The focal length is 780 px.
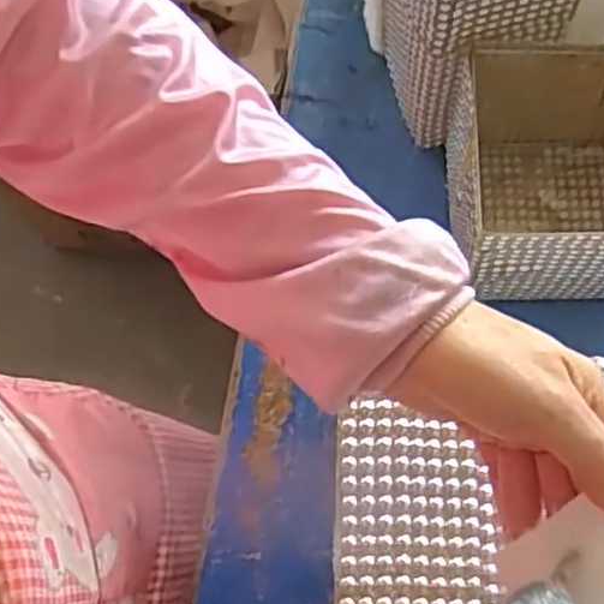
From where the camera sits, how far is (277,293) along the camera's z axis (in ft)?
0.944

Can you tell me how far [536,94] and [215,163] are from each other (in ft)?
1.464

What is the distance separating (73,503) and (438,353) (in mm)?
327

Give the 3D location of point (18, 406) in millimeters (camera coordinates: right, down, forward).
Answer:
(-188, 71, 548)

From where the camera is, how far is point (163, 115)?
0.296m

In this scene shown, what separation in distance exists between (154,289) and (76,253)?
163mm

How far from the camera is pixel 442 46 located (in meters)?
0.589

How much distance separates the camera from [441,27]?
1.861 feet

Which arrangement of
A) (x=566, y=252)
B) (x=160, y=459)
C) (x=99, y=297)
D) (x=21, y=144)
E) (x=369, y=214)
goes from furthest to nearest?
(x=99, y=297) → (x=160, y=459) → (x=566, y=252) → (x=21, y=144) → (x=369, y=214)

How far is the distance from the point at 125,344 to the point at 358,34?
866mm

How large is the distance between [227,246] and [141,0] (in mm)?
98

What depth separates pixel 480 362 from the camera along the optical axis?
0.867ft

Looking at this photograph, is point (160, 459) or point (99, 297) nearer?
point (160, 459)

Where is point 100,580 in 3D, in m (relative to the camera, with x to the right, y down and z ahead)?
(-0.124, 0.173, 0.497)

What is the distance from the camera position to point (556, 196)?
28.33 inches

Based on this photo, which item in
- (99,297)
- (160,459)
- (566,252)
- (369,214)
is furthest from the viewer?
(99,297)

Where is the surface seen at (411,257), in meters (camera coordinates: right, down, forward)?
(0.039, -0.016, 0.277)

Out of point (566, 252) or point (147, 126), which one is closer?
point (147, 126)

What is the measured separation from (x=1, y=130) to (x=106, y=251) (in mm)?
1196

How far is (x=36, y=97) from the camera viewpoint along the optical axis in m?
0.306

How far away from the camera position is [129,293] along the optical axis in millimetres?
1482

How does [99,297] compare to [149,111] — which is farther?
[99,297]

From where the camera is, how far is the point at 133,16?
0.302m
